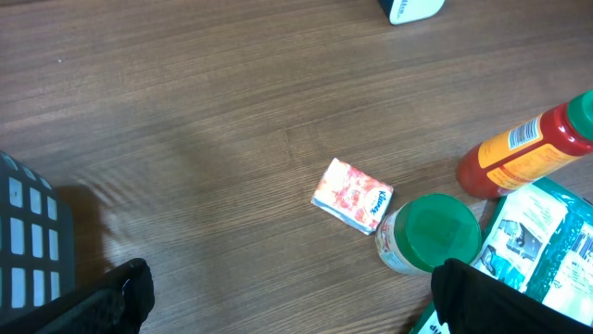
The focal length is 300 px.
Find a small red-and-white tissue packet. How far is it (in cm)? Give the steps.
Location: (350, 195)
Endpoints: (320, 180), (384, 213)
Apparent size = sqrt((384 - 320)^2 + (213 - 180)^2) = 72 px
True size ≈ 7.4 cm
Depth = focal length * true size / apparent size = 300 * 7.4 / 72 = 30.8 cm
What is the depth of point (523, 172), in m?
0.261
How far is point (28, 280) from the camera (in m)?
0.216
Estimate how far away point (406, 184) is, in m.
0.352
